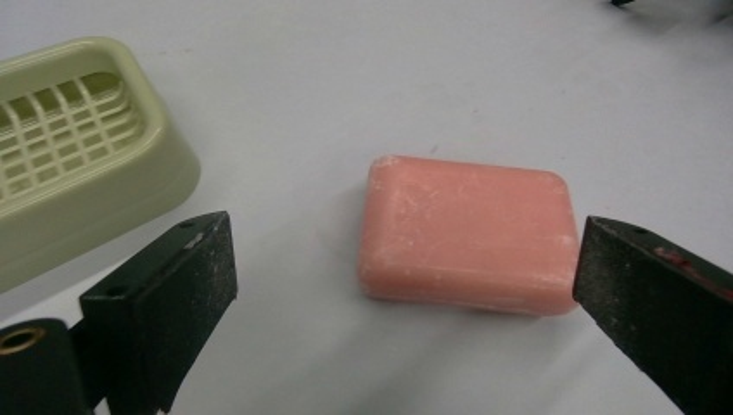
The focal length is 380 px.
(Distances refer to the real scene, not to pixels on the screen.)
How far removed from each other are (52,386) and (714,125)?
280 millimetres

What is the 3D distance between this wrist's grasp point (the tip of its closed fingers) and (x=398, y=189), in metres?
0.025

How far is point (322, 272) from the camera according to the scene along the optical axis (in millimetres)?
150

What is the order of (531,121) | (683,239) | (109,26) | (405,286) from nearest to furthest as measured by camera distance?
(405,286) → (683,239) → (531,121) → (109,26)

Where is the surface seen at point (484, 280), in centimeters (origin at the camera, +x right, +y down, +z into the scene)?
(3.8, 2.3, 12.0)

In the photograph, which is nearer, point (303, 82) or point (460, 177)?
point (460, 177)

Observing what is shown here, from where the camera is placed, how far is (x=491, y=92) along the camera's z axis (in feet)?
0.675

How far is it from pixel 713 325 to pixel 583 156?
141 millimetres

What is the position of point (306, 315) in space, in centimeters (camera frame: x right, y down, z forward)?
(-2.3, 4.0, 14.1)

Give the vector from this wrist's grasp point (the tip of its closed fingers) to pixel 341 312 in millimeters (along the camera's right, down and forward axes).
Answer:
(-19, 32, 28)

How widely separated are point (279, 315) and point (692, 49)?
0.288 metres

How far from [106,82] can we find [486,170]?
0.179m

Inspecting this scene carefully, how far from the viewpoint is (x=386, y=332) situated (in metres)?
0.138

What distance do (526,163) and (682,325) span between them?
0.407 feet

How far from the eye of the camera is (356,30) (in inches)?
9.05

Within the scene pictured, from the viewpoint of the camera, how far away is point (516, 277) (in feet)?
0.394

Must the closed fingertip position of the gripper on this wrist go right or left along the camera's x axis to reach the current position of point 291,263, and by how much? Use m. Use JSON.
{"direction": "left", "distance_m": 0.040}

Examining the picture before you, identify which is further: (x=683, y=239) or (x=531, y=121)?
(x=531, y=121)

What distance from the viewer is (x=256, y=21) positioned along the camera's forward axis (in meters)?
0.231

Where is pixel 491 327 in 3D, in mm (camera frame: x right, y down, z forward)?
(47, 45, 141)

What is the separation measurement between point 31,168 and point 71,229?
0.120 ft

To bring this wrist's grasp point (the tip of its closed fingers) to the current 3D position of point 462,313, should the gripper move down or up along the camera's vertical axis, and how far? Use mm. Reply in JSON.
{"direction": "down", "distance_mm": 33}

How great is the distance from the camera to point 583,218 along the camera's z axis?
0.544 ft

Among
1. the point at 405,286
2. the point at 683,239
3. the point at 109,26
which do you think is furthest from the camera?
the point at 109,26

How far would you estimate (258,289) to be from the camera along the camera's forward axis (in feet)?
0.477

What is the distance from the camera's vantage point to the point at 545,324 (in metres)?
0.142

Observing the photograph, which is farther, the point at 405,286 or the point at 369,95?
the point at 369,95
